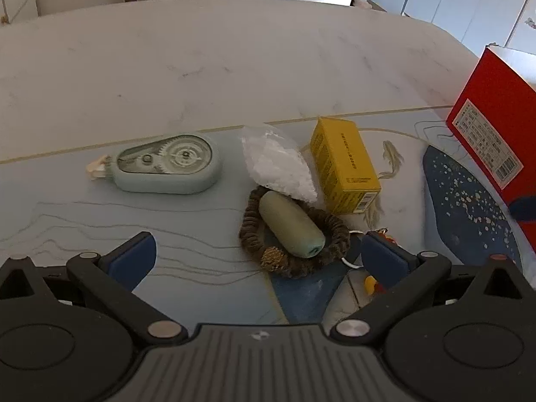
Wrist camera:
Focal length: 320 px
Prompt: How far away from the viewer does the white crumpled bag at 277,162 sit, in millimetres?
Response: Estimated at 216 mm.

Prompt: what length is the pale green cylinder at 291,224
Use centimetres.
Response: I make the pale green cylinder at 291,224 about 5.2 cm.

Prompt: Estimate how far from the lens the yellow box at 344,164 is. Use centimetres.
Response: About 22.0 cm.

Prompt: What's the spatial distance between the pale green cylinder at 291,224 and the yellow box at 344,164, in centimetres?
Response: Roughly 6.0 cm in a straight line.

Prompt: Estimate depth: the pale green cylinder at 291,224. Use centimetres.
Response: That's 19.3 cm.

